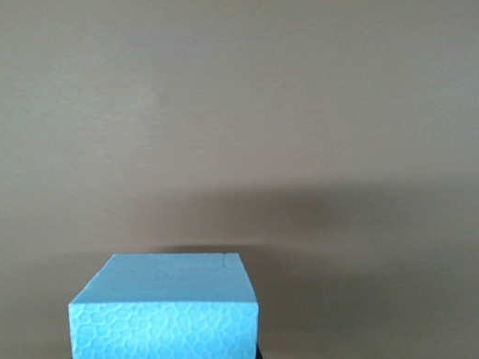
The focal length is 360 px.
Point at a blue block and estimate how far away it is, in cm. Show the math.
Pixel: (162, 325)
Edges: (72, 346), (255, 344)
Size in the image = √((255 - 72)² + (346 - 344)²) = 183 px
True size ≈ 6.0 cm
Distance = focal length × true size / size in the image = 360 × 6.0 / 183 = 11.8 cm
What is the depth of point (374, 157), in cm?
20.5
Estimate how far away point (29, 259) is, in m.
0.224
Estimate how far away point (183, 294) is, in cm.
12.3
